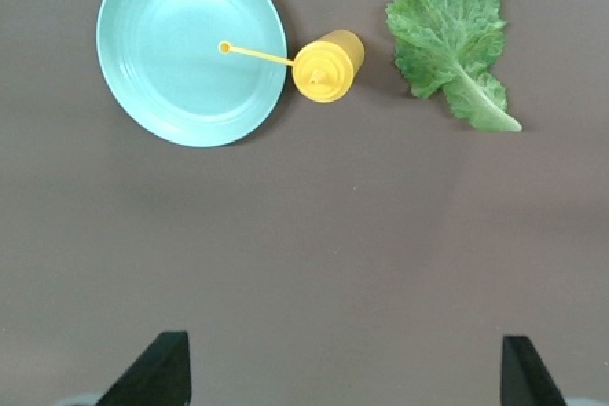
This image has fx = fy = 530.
Is the green lettuce leaf @ (447, 26) to the gripper's left or to its right?
Answer:
Right.
How far must you still advance to be level with the green lettuce leaf @ (447, 26) in centimeters? Roughly is fine. Write numbers in words.
Answer:
Thirty-seven centimetres.
